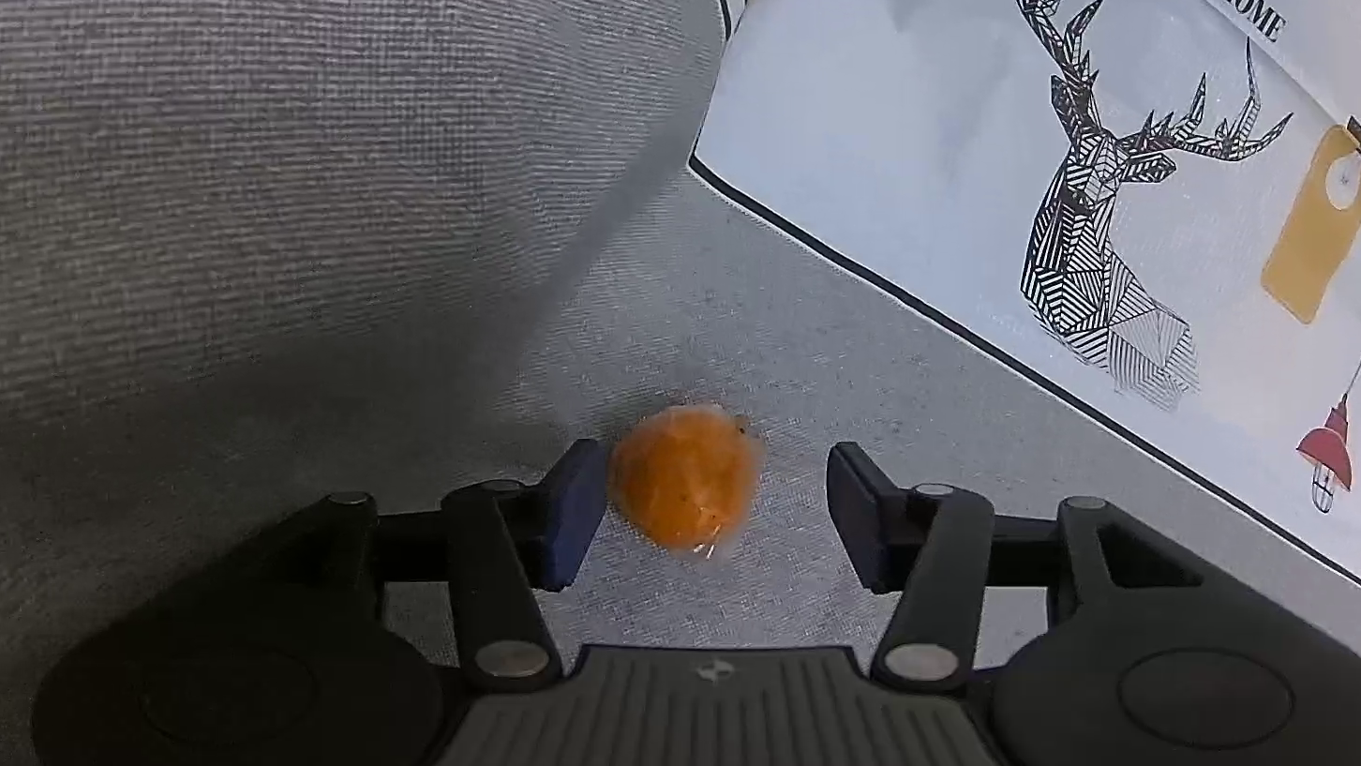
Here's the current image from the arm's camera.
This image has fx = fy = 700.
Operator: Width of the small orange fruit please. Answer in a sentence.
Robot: My estimate is 4.0 cm.
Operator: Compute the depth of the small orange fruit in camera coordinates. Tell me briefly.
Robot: About 17.0 cm from the camera.
